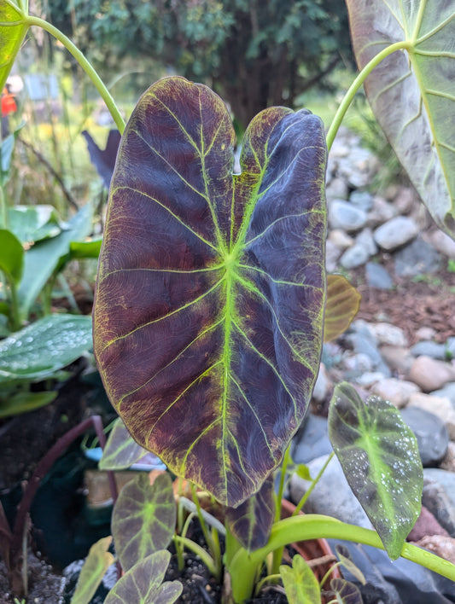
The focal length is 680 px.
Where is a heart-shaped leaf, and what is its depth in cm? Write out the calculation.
Pixel: (213, 286)
Edges: (213, 95), (213, 494)
Apparent span = 494 - 95 = 399 px
Real span ≈ 28.6 cm
Distance from the camera = focal length · real span / apparent span = 680 · 28.6 / 399 = 48.7 cm
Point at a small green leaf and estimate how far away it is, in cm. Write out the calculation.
Pixel: (378, 462)
Edges: (344, 382), (400, 551)
Apparent span = √((400 - 344)² + (551 - 382)²) = 178 px
Real span ≈ 14.2 cm
Distance from the camera = focal length · real span / apparent span = 680 · 14.2 / 178 = 54.2 cm
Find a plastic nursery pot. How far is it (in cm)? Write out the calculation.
Pixel: (313, 549)
Edges: (282, 500), (327, 601)
Apparent span = √((327 - 282)² + (601 - 500)²) = 111 px
Real span ≈ 11.3 cm
Distance from the camera = focal length · real span / apparent span = 680 · 11.3 / 111 = 69.2 cm
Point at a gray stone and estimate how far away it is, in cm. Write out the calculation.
Pixel: (329, 494)
Edges: (294, 474), (370, 526)
Apparent span = √((370 - 294)² + (526 - 474)²) = 92 px
Real span ≈ 10.8 cm
Distance from the camera = focal length · real span / apparent span = 680 · 10.8 / 92 = 79.8 cm
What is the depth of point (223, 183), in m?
0.508
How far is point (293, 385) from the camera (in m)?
0.460
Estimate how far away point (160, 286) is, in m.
0.487
